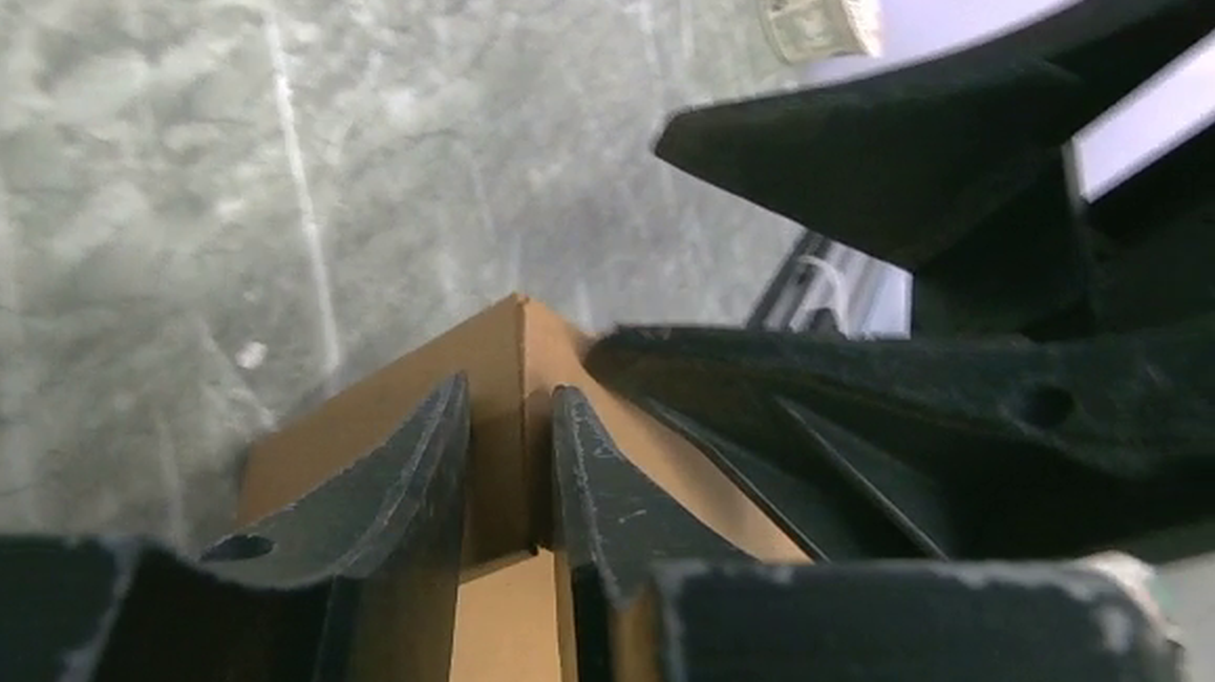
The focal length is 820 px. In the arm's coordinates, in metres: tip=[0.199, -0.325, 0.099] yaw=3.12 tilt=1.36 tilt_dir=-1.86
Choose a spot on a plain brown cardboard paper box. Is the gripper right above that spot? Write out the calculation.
Plain brown cardboard paper box: at (515, 351)
Going straight down, the gripper lands at: (510, 400)
Offset right in the picture ≈ -0.001 m
Offset up in the picture ≈ 0.009 m
Picture right, in the arm's axes = (cos(yaw), sin(yaw)) = (cos(3.12), sin(3.12)) = (-1.000, 0.022)
Picture up, in the arm's axes = (-sin(yaw), cos(yaw)) = (-0.022, -1.000)
Move = offset right × picture right + offset up × picture up = -0.001 × (-1.000, 0.022) + 0.009 × (-0.022, -1.000) = (0.001, -0.009) m
Target = tip + move = (0.199, -0.325) + (0.001, -0.009) = (0.200, -0.334) m
Distance to move = √(0.001² + (-0.009)²) = 0.009 m
Lined up (within 0.02 m)? 0.009 < 0.02, so yes
